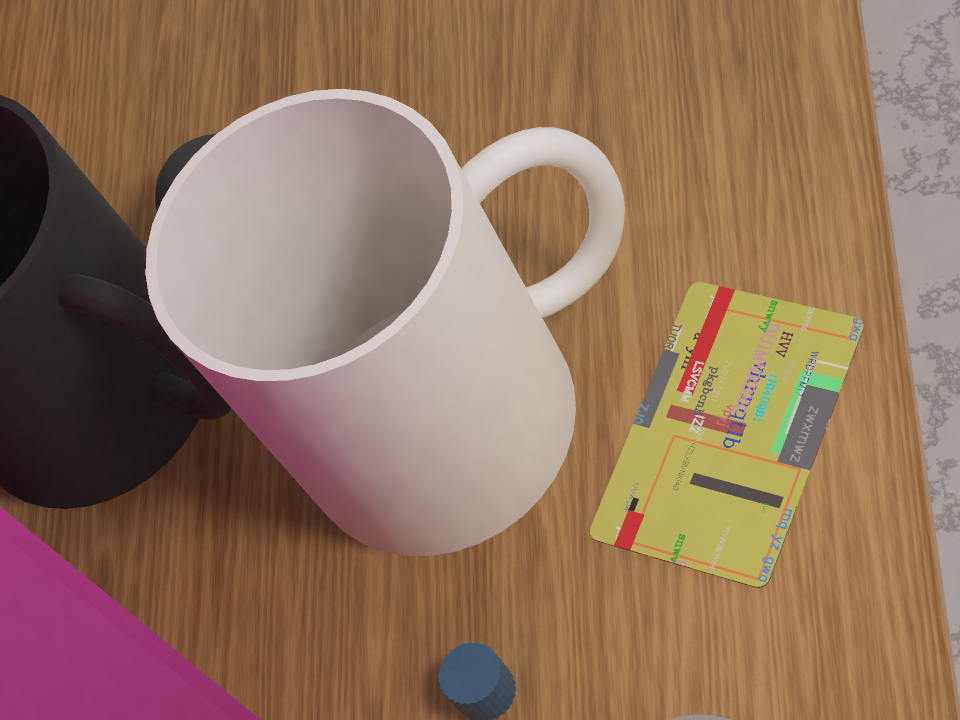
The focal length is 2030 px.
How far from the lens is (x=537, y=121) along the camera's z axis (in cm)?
64.7

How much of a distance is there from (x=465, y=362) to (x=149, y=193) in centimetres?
20.3

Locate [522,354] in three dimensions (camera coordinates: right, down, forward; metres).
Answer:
(0.011, -0.001, 0.546)

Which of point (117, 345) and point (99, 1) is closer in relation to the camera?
point (117, 345)

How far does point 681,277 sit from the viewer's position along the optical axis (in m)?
0.605

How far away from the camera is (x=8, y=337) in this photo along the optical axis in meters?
0.550

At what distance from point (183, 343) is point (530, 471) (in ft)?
0.381

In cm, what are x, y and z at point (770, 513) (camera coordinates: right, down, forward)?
(8.0, 4.2, 56.1)

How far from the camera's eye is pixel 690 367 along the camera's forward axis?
0.589m

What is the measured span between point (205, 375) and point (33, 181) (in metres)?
0.135

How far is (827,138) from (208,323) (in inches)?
7.80

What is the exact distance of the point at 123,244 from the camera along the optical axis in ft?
1.930

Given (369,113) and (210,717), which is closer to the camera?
(210,717)

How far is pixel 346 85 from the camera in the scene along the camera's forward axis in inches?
26.66

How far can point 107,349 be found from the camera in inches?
22.88

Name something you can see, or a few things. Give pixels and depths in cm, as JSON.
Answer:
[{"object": "card", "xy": [728, 433], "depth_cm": 57.6}]

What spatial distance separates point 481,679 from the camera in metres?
0.547

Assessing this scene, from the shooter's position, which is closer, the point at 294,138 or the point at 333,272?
the point at 294,138
